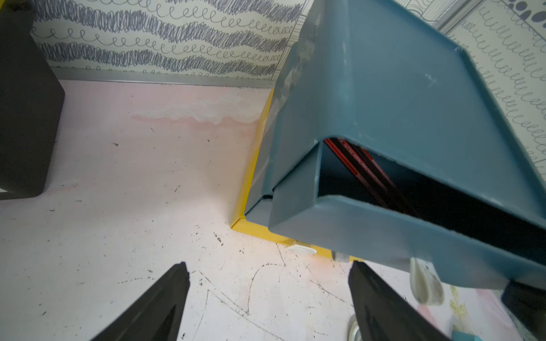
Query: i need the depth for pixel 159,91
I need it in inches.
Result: 12.6 inches.
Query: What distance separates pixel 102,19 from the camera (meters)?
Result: 0.257 meters.
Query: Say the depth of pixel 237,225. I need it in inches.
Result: 9.6 inches.
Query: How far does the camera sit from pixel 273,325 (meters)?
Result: 0.239 meters.
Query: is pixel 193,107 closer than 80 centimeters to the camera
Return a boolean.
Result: True
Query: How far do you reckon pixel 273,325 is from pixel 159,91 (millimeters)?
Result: 367 millimeters.
